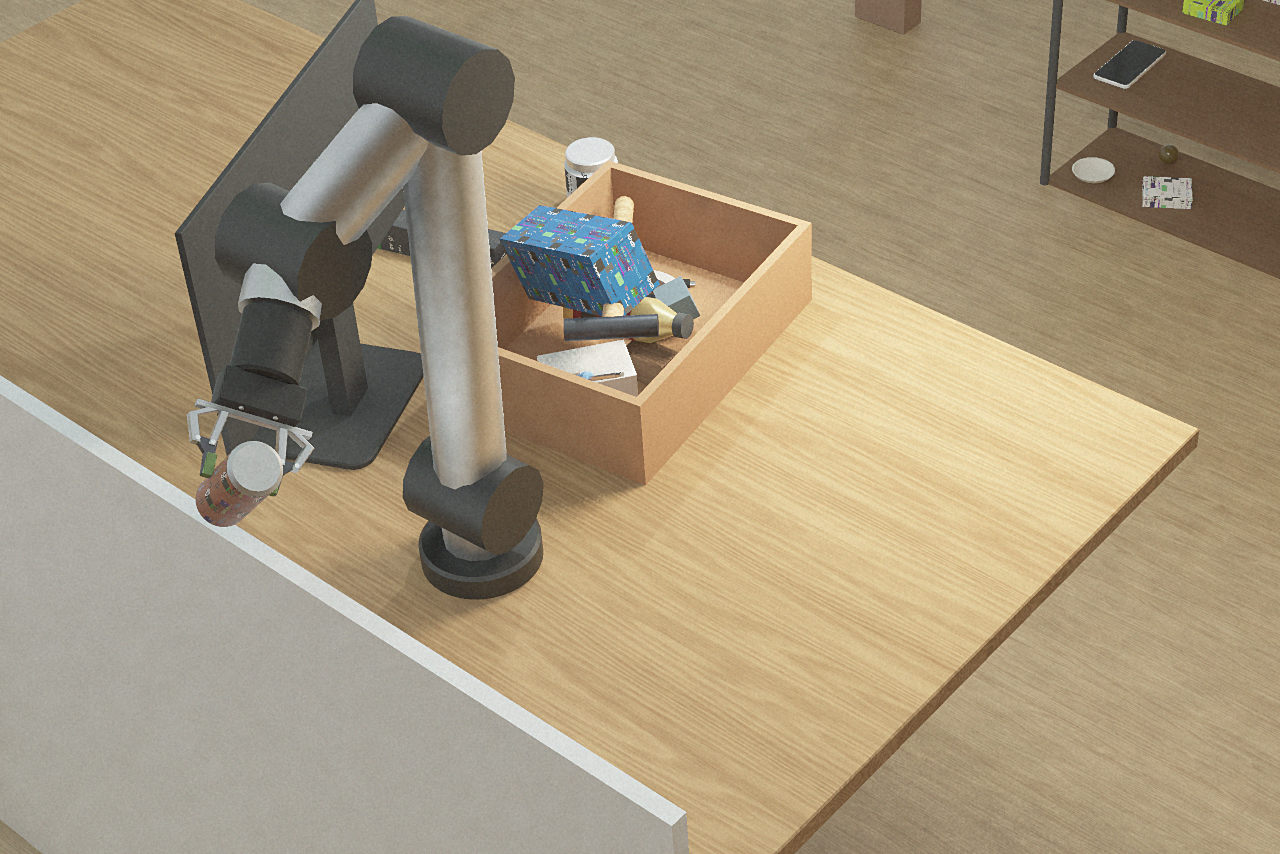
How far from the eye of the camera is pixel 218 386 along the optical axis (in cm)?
212.8

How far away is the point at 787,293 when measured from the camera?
276.7 centimetres

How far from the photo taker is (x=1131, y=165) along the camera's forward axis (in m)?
4.503

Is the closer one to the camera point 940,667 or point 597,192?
point 940,667

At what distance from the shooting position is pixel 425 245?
7.223ft

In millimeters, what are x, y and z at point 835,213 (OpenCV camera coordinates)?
(390, -426, 4447)

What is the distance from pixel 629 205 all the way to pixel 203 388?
58.3cm

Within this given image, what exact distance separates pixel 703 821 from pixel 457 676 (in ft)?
0.987

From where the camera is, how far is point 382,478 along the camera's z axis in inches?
103.33

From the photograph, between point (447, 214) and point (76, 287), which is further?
point (76, 287)

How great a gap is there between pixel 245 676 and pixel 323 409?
412 millimetres

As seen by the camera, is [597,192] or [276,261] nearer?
[276,261]

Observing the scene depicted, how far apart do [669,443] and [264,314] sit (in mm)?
627

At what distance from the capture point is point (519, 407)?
263.3 cm

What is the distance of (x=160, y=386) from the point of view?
2779mm

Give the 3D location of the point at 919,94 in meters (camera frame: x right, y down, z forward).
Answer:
(0.597, -0.710, 4.761)

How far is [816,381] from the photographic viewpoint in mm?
2716
